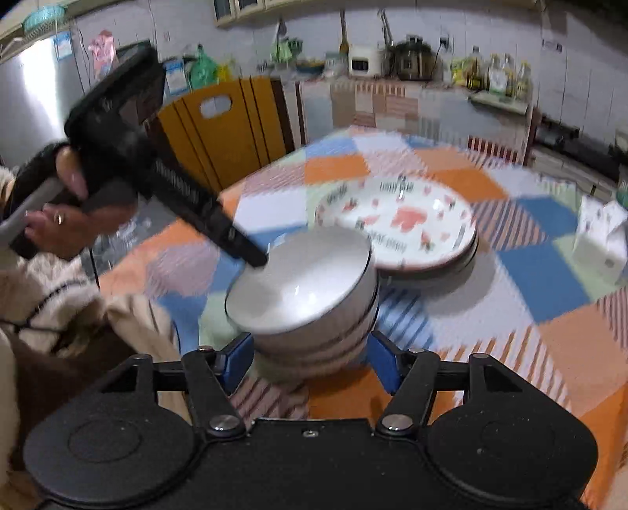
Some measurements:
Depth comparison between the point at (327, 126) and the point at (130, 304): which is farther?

the point at (327, 126)

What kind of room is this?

A kitchen

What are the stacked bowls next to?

A stack of plates

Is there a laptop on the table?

No, there is no laptop on the table.

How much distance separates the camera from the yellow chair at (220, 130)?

70 centimeters

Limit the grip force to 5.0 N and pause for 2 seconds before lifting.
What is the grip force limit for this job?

The grip force limit is 5.0 N.

